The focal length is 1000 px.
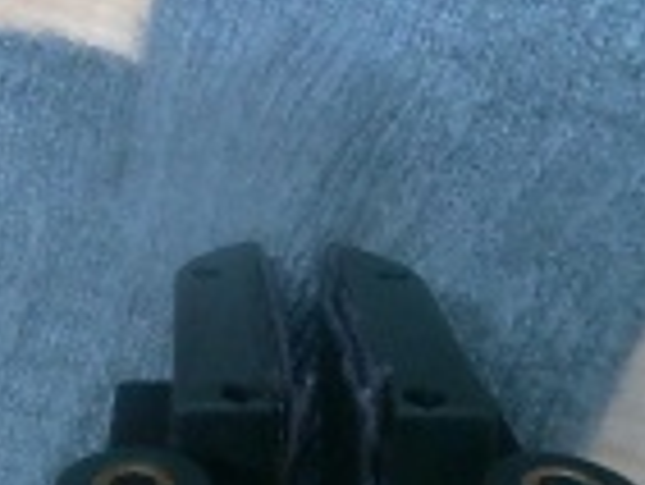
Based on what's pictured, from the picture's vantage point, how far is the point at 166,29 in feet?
0.366

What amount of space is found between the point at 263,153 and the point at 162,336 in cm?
2.2

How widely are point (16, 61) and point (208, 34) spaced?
0.074 ft

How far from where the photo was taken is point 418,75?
10.5 cm

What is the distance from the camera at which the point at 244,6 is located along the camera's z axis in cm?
11.1

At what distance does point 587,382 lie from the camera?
104mm

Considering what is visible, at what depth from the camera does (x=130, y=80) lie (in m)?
0.110

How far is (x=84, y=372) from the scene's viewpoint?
0.099 m

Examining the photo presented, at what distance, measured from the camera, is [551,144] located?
103mm

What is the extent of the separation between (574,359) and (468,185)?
2.1 centimetres

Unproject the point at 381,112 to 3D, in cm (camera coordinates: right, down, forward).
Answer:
(0.6, -1.3, 10.4)

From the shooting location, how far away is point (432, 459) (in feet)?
0.229

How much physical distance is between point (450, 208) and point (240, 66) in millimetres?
27

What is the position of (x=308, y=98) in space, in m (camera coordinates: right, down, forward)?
(-0.002, -0.015, 0.105)

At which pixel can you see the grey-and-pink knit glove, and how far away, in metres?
[413,61], 0.105 metres
